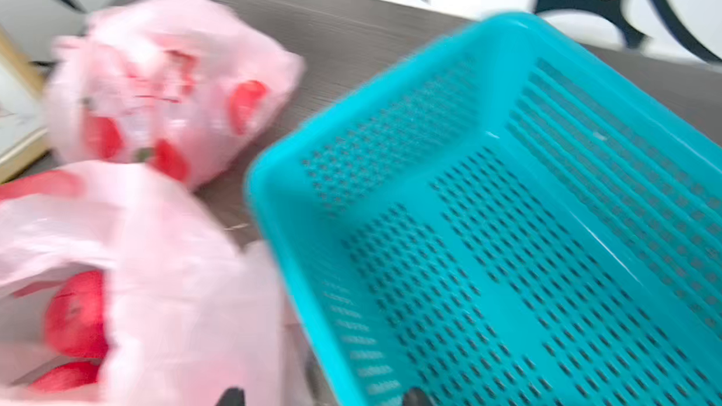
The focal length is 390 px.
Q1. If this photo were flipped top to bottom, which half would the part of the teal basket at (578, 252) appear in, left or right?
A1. right

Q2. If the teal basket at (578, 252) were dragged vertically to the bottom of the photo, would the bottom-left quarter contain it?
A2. no

